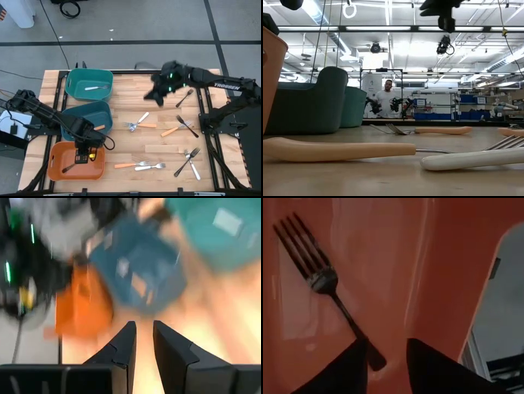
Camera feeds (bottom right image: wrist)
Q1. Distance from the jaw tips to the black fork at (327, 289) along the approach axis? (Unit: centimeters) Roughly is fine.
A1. Around 13 centimeters

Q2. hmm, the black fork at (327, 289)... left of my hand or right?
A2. Left

